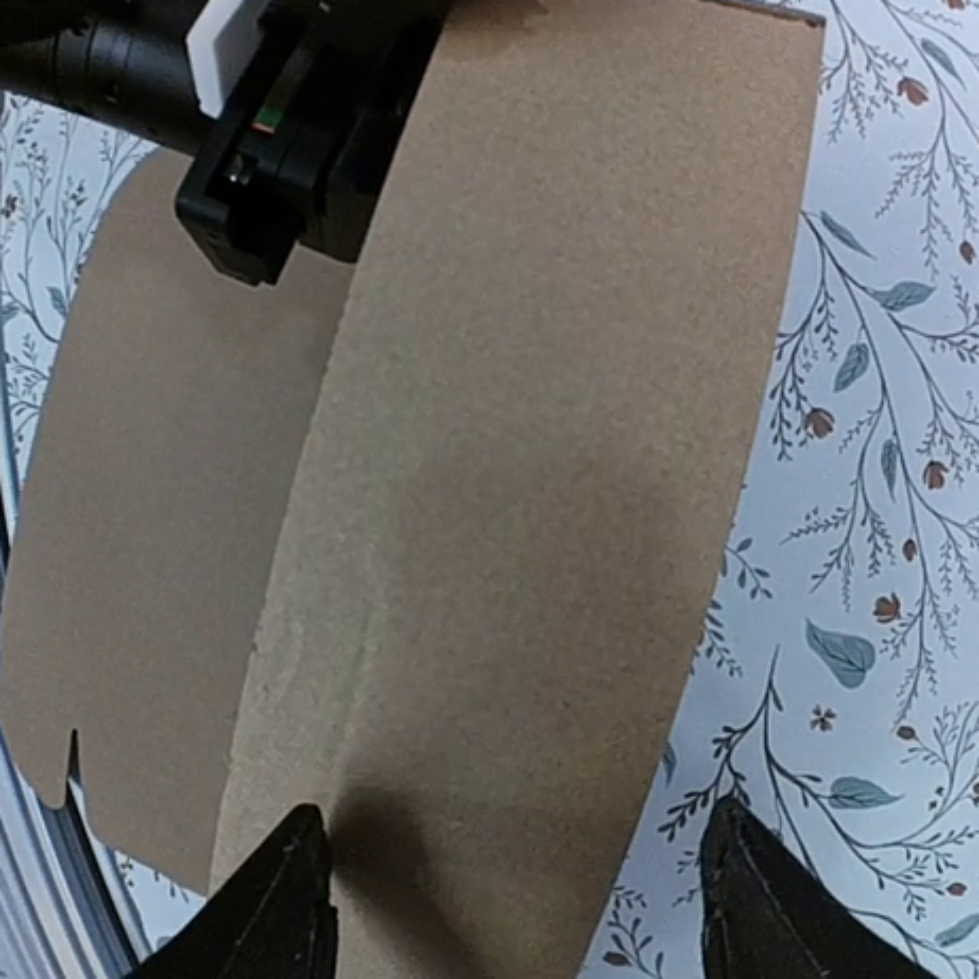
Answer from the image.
The gripper is lined up with the cardboard at pixel x=464, y=606 once it moves 0.7 cm to the left and 2.6 cm up.
The remaining forward travel before the fingers are even with the cardboard at pixel x=464, y=606 is 2.1 cm.
